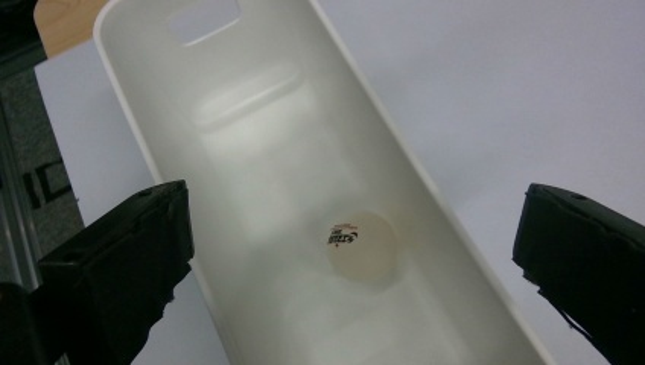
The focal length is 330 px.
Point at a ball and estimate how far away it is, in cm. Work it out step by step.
Pixel: (361, 245)
Endpoints: (361, 212), (361, 282)
Span in pixels = 282 - 212 = 70 px
True span: about 4.4 cm
Distance from the camera = focal length * true span / span in pixels = 330 * 4.4 / 70 = 20.7 cm
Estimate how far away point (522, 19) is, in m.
0.24
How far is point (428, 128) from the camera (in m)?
0.23
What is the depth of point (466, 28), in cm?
24.2
